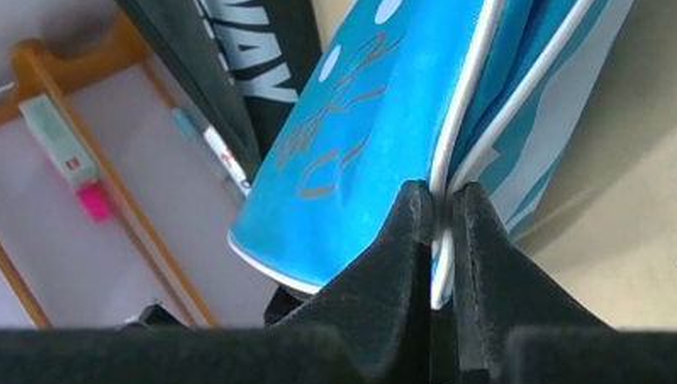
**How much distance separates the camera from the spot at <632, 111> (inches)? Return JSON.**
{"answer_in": 14.8}

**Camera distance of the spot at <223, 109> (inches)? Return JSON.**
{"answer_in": 25.1}

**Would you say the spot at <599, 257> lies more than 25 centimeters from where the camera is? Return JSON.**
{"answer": true}

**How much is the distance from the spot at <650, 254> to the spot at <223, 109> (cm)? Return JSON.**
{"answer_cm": 36.9}

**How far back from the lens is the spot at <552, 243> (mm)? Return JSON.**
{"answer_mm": 506}

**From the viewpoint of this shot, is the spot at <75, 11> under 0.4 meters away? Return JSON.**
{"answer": false}

